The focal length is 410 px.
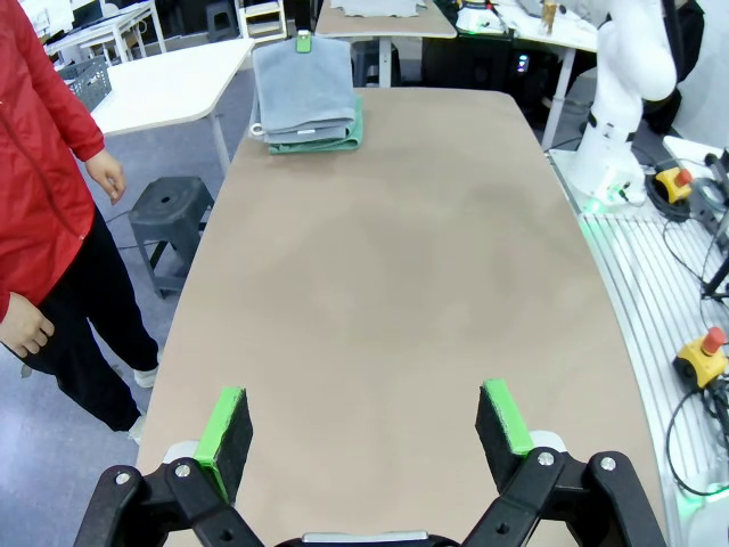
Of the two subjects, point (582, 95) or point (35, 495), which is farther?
point (582, 95)

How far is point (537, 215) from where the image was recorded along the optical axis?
2.030 ft

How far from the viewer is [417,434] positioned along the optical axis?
0.41 meters

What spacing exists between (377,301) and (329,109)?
36.7 centimetres

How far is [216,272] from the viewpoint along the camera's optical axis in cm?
56.0

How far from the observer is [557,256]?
1.849ft

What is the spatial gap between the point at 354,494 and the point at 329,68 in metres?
0.64

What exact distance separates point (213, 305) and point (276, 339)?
106 mm

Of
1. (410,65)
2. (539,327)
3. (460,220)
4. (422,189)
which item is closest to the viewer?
(539,327)

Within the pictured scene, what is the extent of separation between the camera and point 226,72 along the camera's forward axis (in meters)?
1.06

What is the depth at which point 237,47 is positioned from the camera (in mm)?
1207

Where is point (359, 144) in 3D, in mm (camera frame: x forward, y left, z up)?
(731, 7, 251)

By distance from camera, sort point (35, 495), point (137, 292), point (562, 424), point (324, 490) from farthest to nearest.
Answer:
1. point (137, 292)
2. point (35, 495)
3. point (562, 424)
4. point (324, 490)

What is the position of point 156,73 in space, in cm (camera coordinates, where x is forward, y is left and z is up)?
(112.4, 68.0, 68.3)

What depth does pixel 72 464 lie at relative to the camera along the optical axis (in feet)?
3.84

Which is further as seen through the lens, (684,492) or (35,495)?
(35,495)

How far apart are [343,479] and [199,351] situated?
23.5 centimetres

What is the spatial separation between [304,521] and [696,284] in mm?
888

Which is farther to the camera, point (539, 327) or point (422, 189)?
point (422, 189)

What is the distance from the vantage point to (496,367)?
1.505ft

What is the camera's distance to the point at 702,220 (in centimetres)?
81.0

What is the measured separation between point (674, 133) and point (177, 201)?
3544 mm

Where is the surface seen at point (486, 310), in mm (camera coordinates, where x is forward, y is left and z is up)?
(509, -157, -37)
